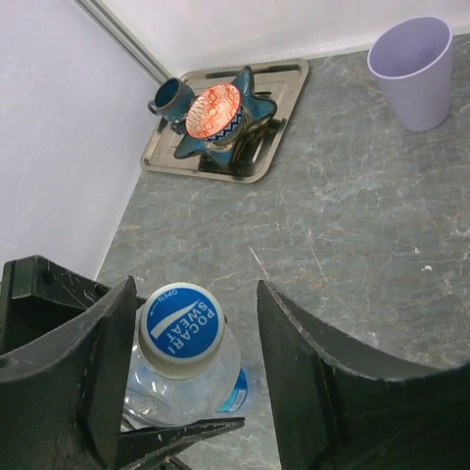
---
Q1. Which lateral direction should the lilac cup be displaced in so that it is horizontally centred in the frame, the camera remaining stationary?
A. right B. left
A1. B

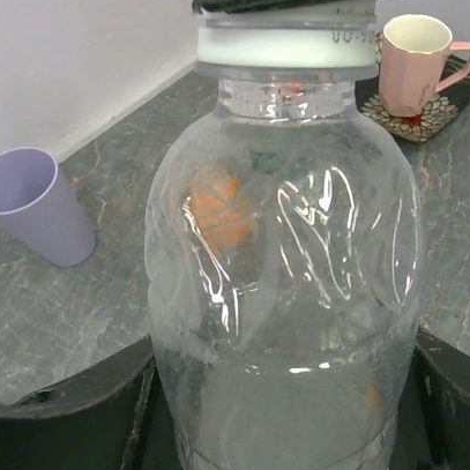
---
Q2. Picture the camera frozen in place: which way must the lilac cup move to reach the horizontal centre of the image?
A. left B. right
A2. B

